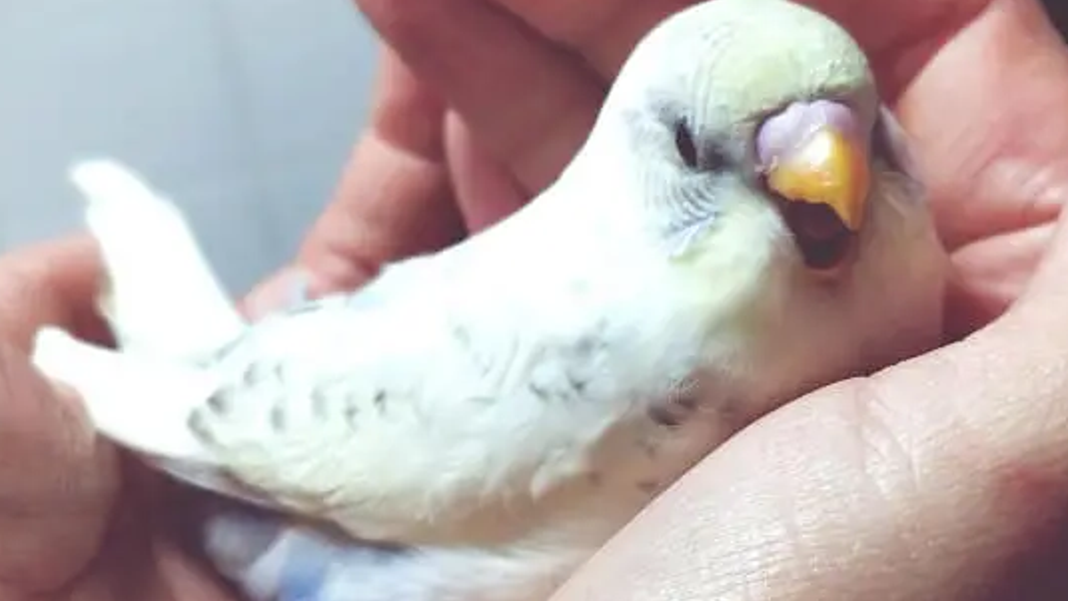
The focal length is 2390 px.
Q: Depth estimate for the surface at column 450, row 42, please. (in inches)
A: 13.5 in
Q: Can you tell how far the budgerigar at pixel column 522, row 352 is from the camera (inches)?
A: 10.6 in
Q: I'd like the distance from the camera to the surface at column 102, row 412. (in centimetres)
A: 31.3 cm
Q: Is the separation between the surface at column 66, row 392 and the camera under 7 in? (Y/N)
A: N
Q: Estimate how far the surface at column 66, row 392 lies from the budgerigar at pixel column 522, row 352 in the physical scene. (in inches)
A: 3.0 in
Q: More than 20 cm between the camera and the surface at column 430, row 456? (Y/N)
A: Y
